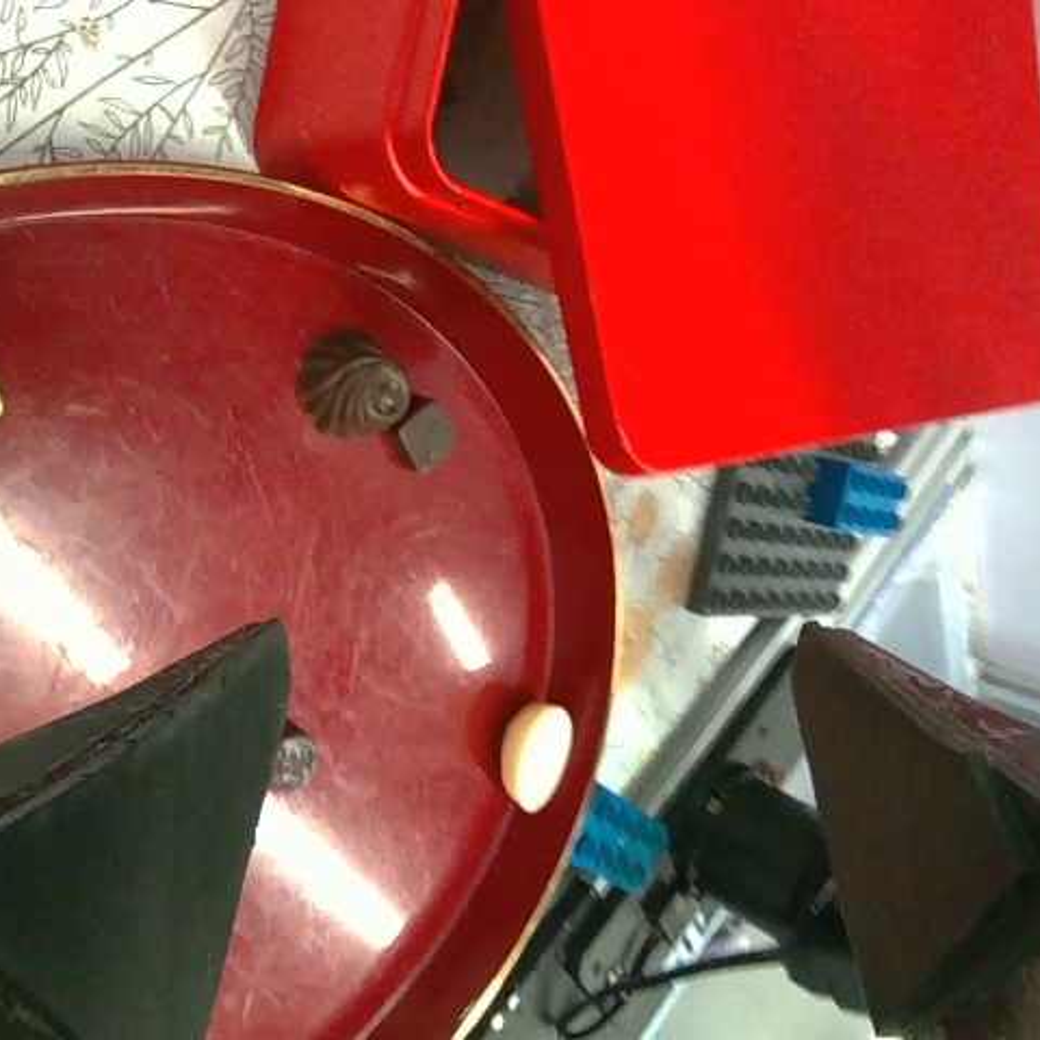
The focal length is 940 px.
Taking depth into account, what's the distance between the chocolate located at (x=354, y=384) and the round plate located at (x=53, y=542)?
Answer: 81 millimeters.
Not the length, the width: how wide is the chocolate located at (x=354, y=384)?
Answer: 28 millimeters.
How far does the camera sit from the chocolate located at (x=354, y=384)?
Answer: 244 millimeters.
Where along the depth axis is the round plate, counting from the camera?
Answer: 211 millimeters.
